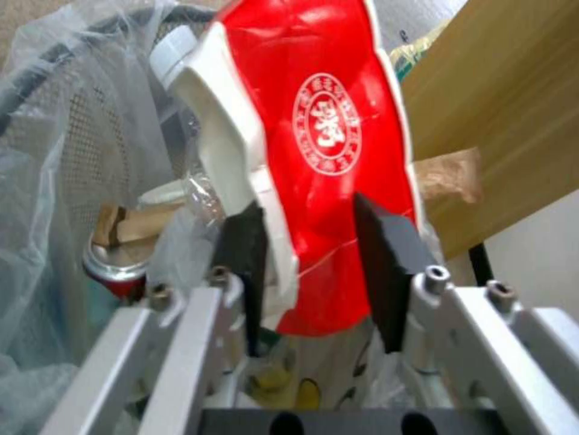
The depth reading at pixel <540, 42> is 359 millimetres.
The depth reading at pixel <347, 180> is 157 millimetres.
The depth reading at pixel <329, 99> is 158 millimetres.
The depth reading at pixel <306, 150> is 152 millimetres.
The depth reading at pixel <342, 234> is 155 millimetres.
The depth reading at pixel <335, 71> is 158 millimetres.
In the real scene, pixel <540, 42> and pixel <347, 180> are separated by 373 millimetres, point to point.
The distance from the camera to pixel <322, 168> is 154 millimetres.
